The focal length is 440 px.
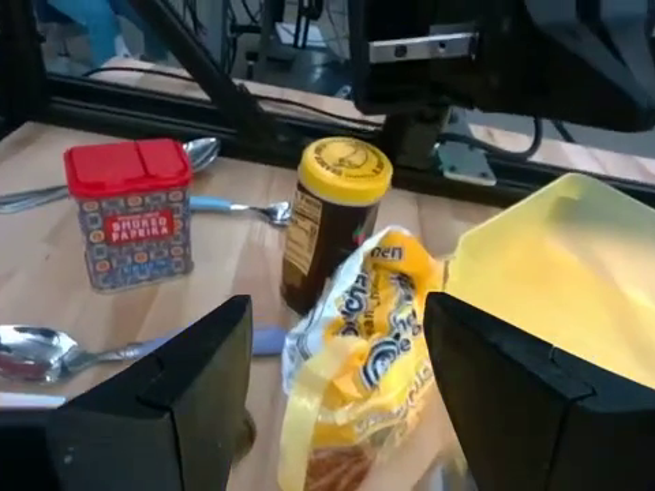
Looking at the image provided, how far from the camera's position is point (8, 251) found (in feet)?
0.922

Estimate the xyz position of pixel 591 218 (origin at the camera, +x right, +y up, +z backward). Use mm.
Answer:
(220, 22, -380)

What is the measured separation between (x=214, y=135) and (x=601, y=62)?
31.7 centimetres

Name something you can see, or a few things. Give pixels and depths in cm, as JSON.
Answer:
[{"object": "brown jar", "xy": [336, 220], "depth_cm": 23.5}]

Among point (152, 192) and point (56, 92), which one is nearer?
point (152, 192)

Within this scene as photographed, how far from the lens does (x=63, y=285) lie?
0.269 meters

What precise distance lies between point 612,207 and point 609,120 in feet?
0.787

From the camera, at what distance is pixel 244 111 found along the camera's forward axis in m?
0.392

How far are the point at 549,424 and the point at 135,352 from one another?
223 mm

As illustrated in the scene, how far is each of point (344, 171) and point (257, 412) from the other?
0.133 meters

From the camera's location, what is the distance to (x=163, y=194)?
0.806 feet

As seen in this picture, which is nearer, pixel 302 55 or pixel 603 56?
pixel 603 56

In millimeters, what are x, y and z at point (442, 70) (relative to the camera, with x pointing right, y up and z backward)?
(56, 86, -220)

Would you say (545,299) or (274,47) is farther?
(274,47)

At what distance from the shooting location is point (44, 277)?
0.888ft

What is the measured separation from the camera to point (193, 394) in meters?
0.064

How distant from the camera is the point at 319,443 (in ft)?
0.564

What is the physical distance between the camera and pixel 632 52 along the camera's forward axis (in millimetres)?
163
